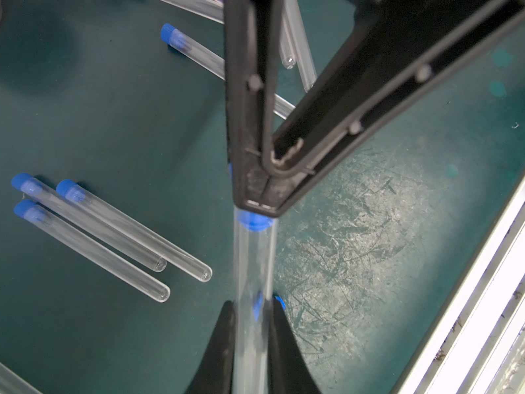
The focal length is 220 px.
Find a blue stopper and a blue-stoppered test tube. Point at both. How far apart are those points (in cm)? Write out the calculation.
Blue stopper: at (68, 188), depth ≈ 20.2 cm
Blue-stoppered test tube: at (29, 210), depth ≈ 20.4 cm
Offset in the image plane ≈ 4.3 cm
Depth offset = 20.4 − 20.2 = 0.2 cm
Total distance = √(offset in the image plane² + depth offset²) = √(4.3² + 0.2²) = 4.3 cm
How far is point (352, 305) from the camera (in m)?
0.197
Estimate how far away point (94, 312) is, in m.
0.202
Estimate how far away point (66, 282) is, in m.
0.204
